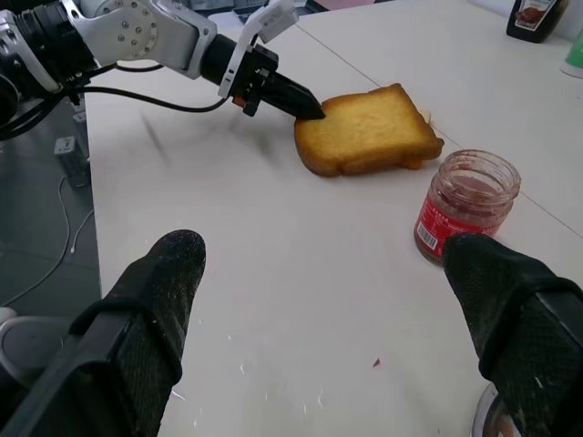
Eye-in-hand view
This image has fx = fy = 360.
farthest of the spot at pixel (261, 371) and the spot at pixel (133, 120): spot at pixel (133, 120)
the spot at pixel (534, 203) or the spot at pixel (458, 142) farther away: spot at pixel (458, 142)
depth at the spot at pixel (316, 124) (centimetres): 40.1
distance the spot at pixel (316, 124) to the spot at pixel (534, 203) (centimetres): 23.3
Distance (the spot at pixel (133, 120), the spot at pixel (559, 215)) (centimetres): 48.2
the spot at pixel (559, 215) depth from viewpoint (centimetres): 33.8
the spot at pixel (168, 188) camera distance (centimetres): 36.4
